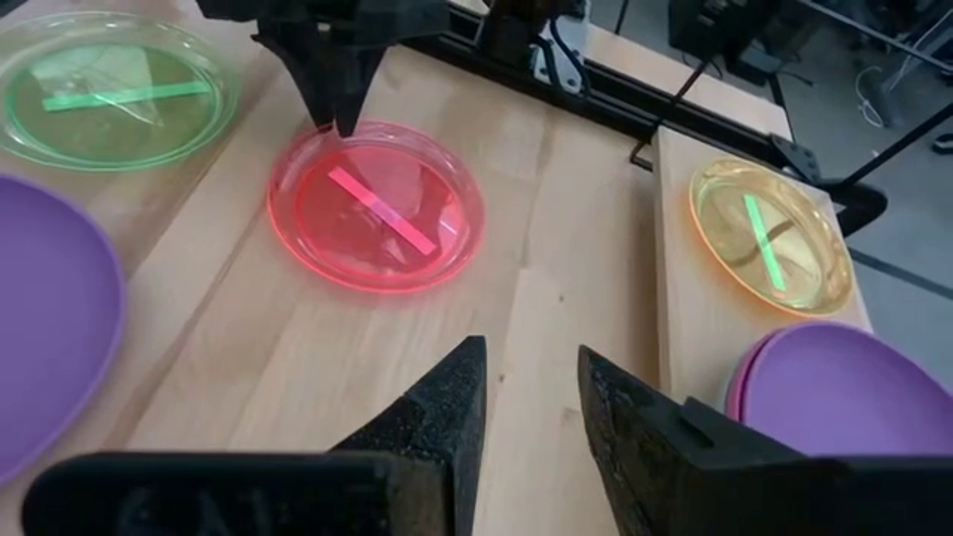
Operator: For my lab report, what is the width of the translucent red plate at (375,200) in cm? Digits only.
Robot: 15.7
